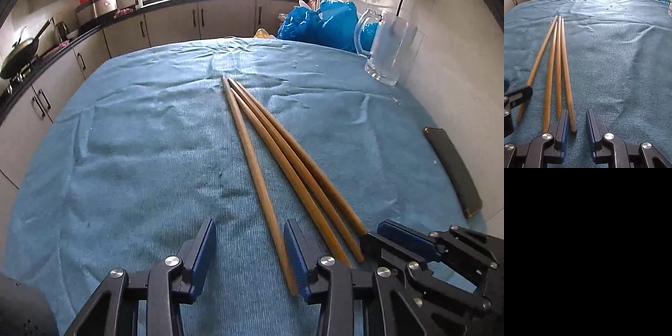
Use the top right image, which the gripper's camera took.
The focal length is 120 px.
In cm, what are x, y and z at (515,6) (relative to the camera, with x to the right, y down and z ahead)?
(-31.6, -34.7, 40.4)

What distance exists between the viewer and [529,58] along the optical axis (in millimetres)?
190

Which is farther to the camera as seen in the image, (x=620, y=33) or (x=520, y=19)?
(x=520, y=19)

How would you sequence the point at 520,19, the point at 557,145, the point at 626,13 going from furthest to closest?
the point at 520,19
the point at 626,13
the point at 557,145

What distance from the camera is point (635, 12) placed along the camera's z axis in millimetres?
249

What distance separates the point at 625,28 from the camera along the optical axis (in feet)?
0.694

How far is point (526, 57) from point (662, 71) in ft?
0.711

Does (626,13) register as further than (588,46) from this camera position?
Yes

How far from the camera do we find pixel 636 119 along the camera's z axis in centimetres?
12.4

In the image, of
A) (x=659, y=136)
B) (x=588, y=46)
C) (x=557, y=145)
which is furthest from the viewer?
(x=588, y=46)

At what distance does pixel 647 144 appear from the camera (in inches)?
2.78

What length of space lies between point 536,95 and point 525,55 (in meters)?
0.092

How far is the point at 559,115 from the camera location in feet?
0.434

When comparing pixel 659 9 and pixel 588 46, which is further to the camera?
pixel 659 9

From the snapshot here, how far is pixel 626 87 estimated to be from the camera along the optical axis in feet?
0.479

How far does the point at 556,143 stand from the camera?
73 millimetres

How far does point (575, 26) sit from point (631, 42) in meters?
0.118

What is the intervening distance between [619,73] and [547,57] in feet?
0.367

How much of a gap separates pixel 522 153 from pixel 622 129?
0.316 ft

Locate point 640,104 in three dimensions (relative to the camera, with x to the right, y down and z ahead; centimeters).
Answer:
(6.0, 2.3, 13.3)

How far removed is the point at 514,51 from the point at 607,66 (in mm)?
181

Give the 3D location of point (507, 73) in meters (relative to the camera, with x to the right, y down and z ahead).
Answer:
(-0.135, -0.017, 0.177)

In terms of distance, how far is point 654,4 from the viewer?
0.285 metres
